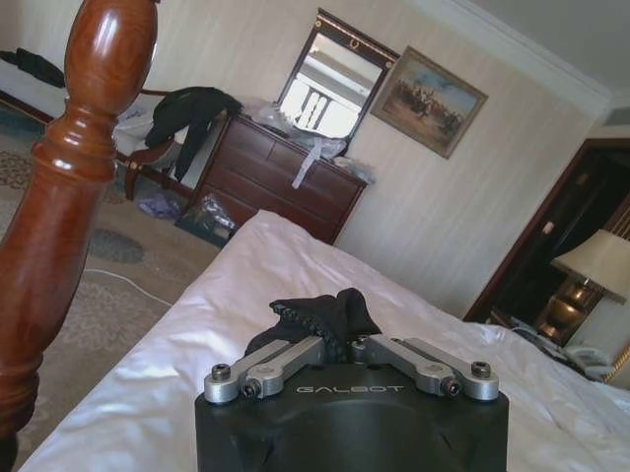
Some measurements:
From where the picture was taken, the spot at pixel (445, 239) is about 363 centimeters away.
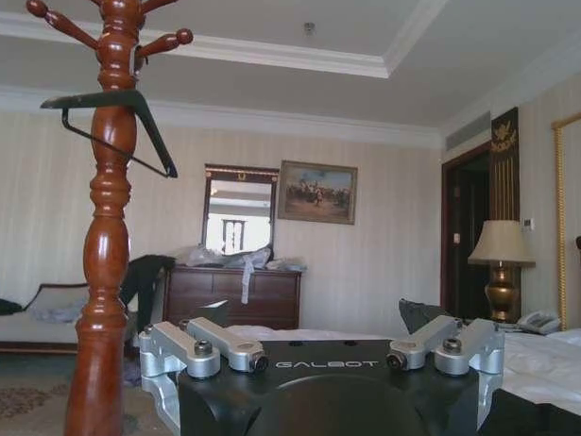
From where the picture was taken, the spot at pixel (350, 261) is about 387 centimeters away.
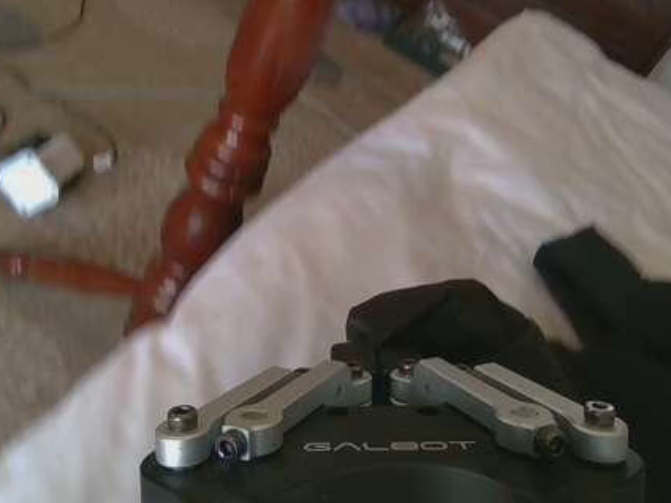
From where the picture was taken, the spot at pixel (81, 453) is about 28 centimeters away.
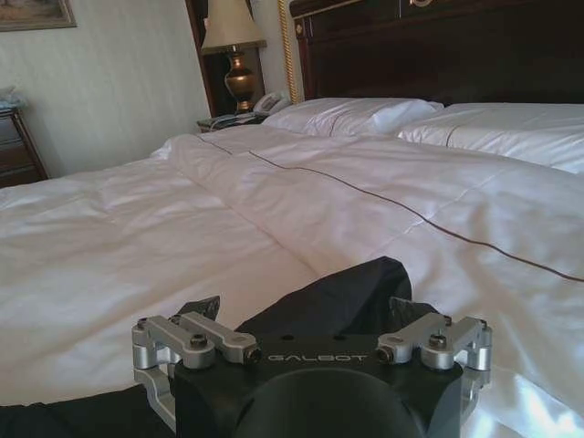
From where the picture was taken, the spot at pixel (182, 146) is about 143 centimeters away.
